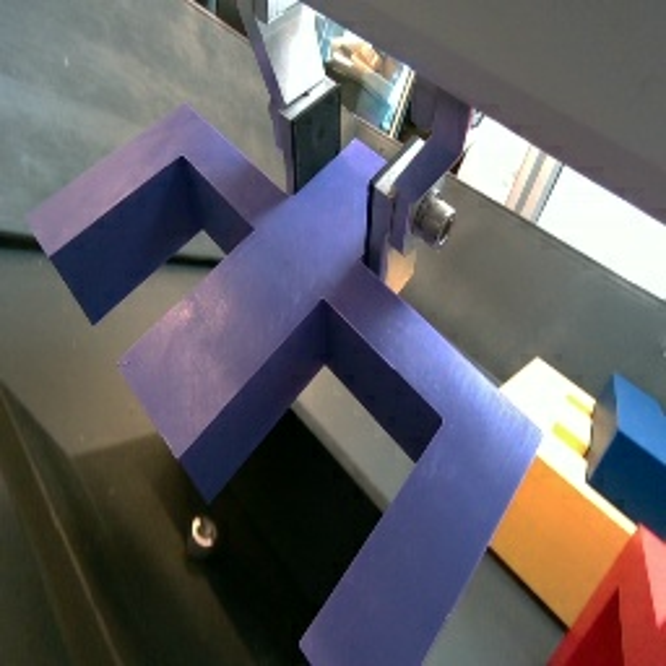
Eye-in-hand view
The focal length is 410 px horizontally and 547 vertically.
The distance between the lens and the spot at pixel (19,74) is 255 mm.
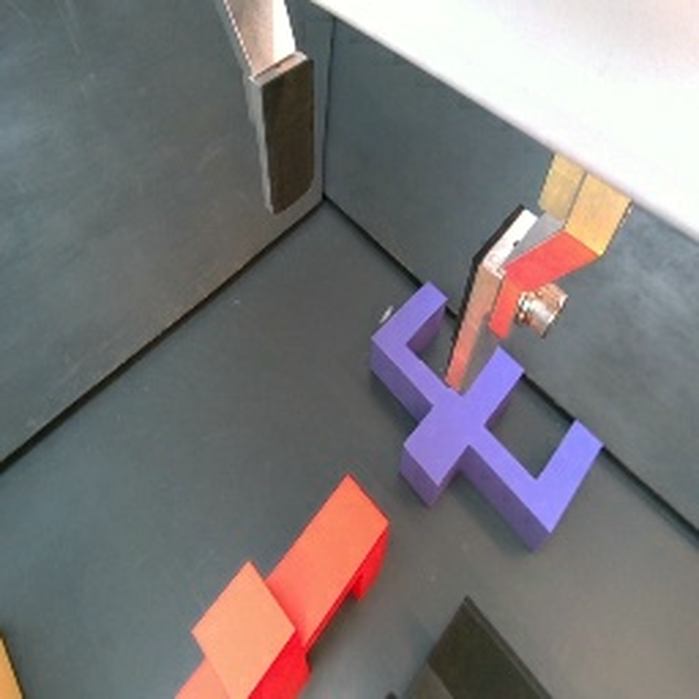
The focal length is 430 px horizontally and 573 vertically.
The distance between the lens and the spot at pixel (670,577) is 279 mm.
